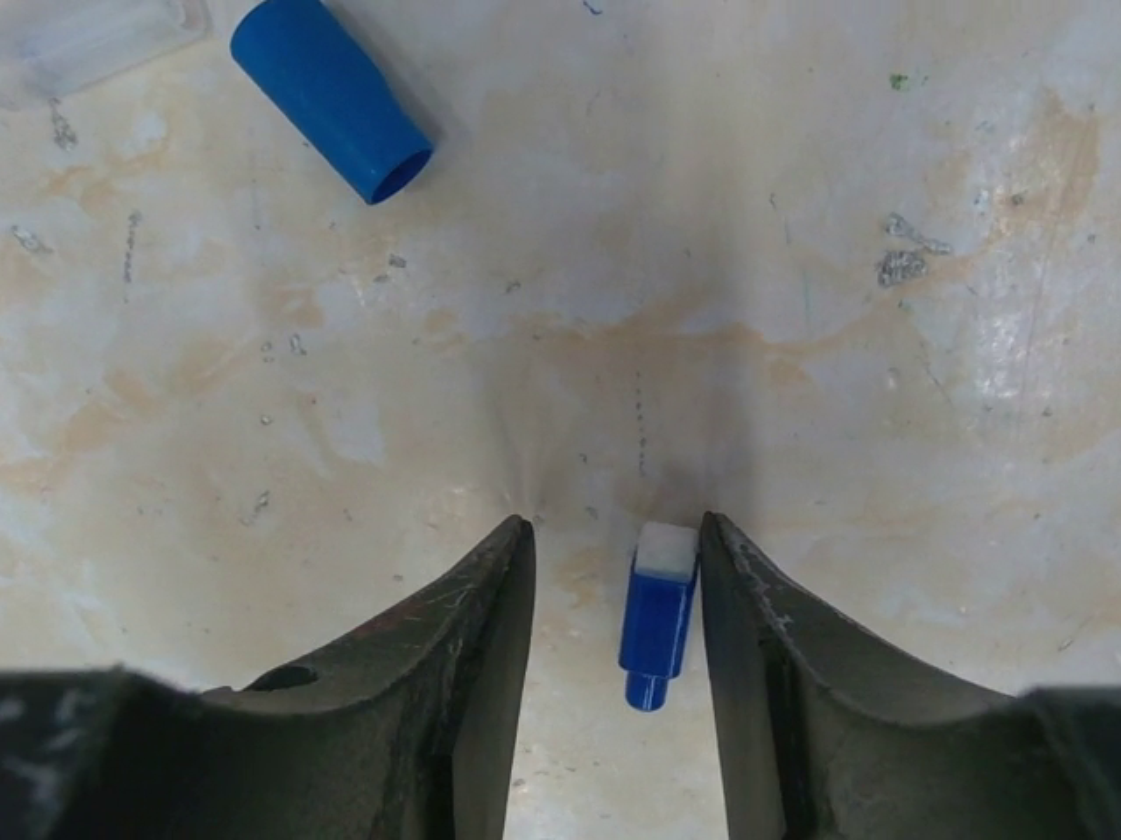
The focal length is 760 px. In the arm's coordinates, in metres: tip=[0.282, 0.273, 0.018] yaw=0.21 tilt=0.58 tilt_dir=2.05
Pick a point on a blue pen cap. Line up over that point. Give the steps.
Blue pen cap: pixel (295, 51)
Going straight down, the gripper lands at: (621, 521)
Offset right in the image: about -0.048 m
Offset up in the image: about 0.084 m
Image right, in the arm's axes = (cos(yaw), sin(yaw)) = (cos(0.21), sin(0.21)) = (0.978, 0.208)
Image up, in the arm's axes = (-sin(yaw), cos(yaw)) = (-0.208, 0.978)
Move = offset right * image right + offset up * image up = -0.048 * (0.978, 0.208) + 0.084 * (-0.208, 0.978) = (-0.064, 0.072) m
New position = tip + move = (0.282, 0.273) + (-0.064, 0.072) = (0.218, 0.345) m
Distance to move = sqrt((-0.064)^2 + 0.072^2) = 0.096 m
Lined up to begin with (within 0.02 m)? 0.096 >= 0.02, so no
